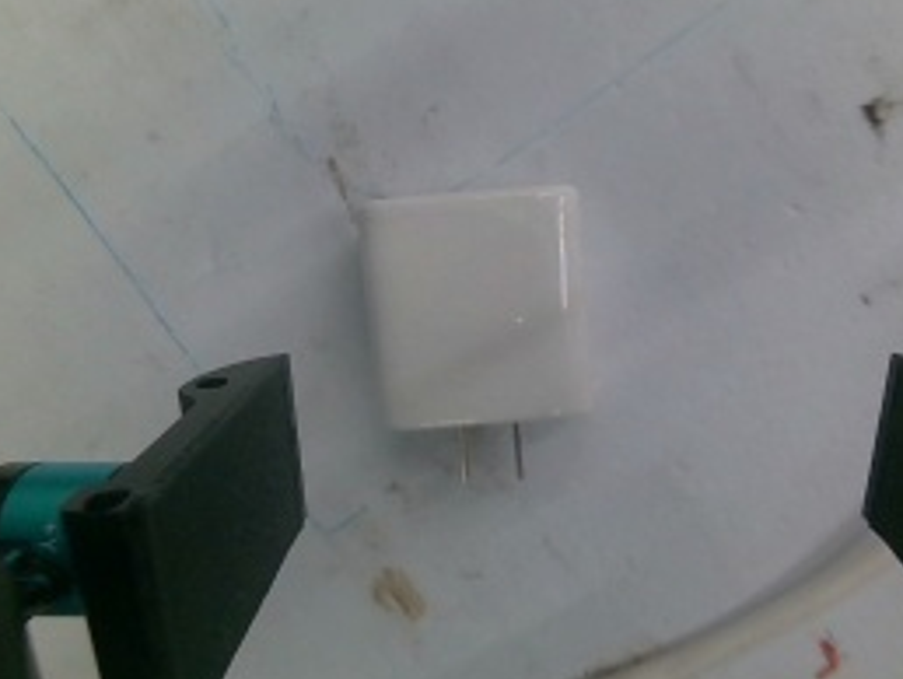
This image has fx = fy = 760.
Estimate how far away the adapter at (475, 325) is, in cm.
15.8
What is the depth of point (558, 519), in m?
0.194
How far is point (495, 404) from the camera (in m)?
0.162
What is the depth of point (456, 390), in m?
0.162
